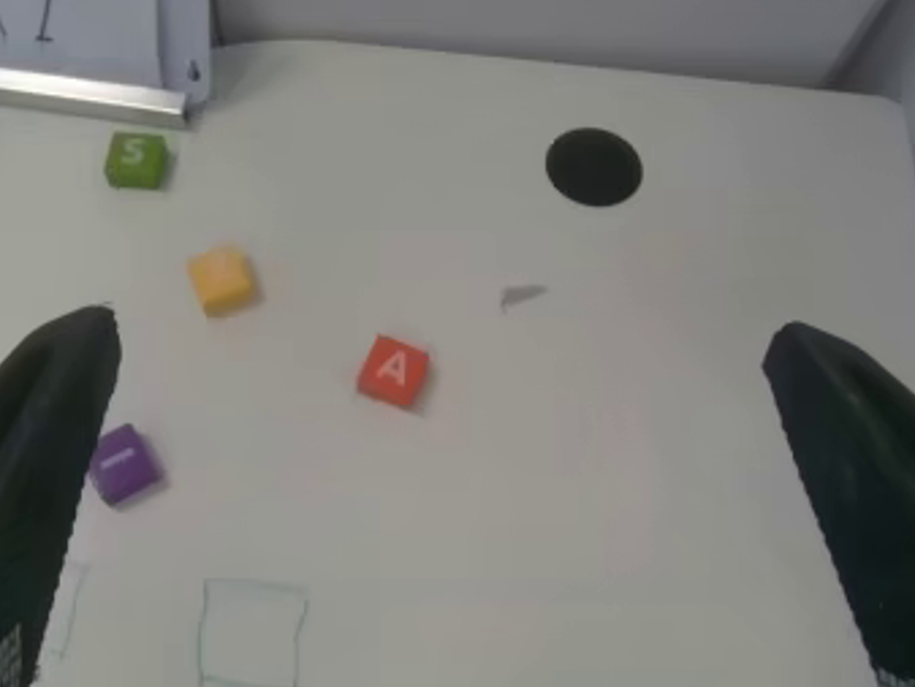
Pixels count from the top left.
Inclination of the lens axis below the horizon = 62 deg
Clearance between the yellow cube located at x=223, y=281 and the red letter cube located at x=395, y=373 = 7.3 centimeters
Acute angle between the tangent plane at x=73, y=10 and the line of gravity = 28 deg
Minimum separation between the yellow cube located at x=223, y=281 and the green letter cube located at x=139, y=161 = 6.0 centimeters
